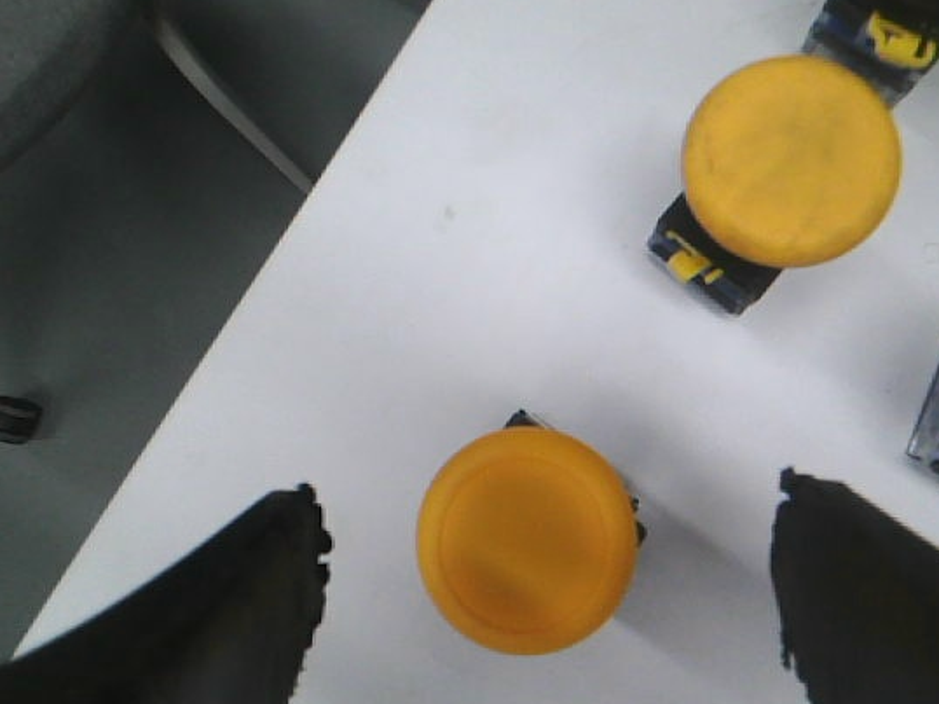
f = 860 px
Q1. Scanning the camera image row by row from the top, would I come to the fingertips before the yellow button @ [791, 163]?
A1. No.

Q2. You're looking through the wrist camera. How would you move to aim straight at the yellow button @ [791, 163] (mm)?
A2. 44 millimeters right; 49 millimeters up.

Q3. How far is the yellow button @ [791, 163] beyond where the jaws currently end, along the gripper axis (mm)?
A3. 55 millimeters.

